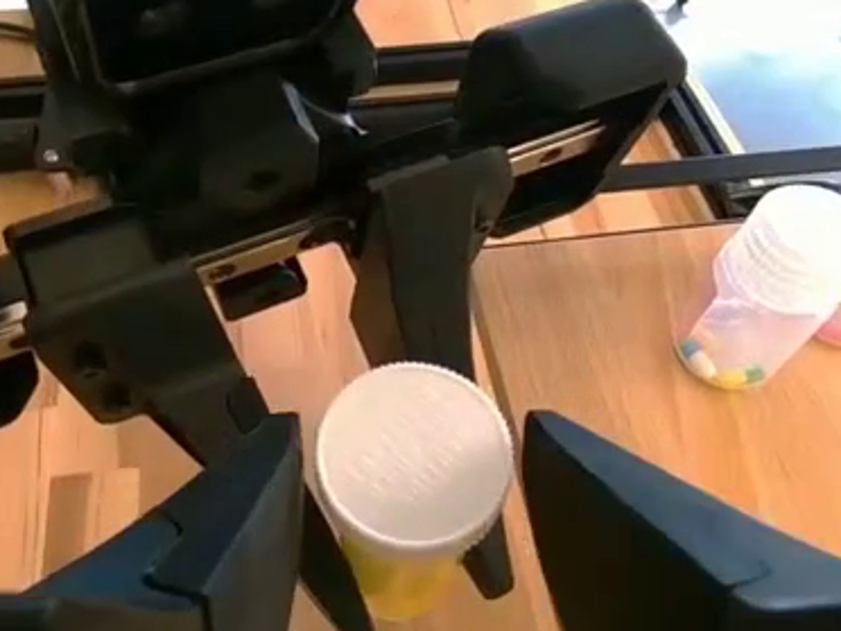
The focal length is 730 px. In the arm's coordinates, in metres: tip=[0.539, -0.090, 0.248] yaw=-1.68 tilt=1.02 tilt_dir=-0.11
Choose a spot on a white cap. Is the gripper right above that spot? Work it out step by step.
White cap: pixel (414, 439)
Where the gripper would land: (427, 438)
Error right in the image ≈ -0.003 m
Error up in the image ≈ -0.003 m
Image right, in the arm's axes = (cos(yaw), sin(yaw)) = (cos(-1.68), sin(-1.68)) = (-0.109, -0.994)
Image up, in the arm's axes = (-sin(yaw), cos(yaw)) = (0.994, -0.109)
Move = error right * image right + error up * image up = -0.003 * (-0.109, -0.994) + (-0.003) * (0.994, -0.109) = (-0.003, 0.003) m
Goal = tip + move = (0.539, -0.090) + (-0.003, 0.003) = (0.536, -0.087) m
Distance to move = sqrt((-0.003)^2 + 0.003^2) = 0.004 m
Lined up (within 0.02 m)? 0.004 < 0.02, so yes
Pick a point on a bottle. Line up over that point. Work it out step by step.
Bottle: pixel (796, 258)
Where the gripper would land: (427, 438)
Error right in the image ≈ 0.104 m
Error up in the image ≈ 0.077 m
Image right, in the arm's axes = (cos(yaw), sin(yaw)) = (cos(-1.68), sin(-1.68)) = (-0.109, -0.994)
Image up, in the arm's axes = (-sin(yaw), cos(yaw)) = (0.994, -0.109)
Move = error right * image right + error up * image up = 0.104 * (-0.109, -0.994) + 0.077 * (0.994, -0.109) = (0.065, -0.112) m
Goal = tip + move = (0.539, -0.090) + (0.065, -0.112) = (0.604, -0.202) m
Distance to move = sqrt(0.065^2 + (-0.112)^2) = 0.129 m
Lined up before the move (within 0.02 m)? 0.129 >= 0.02, so no
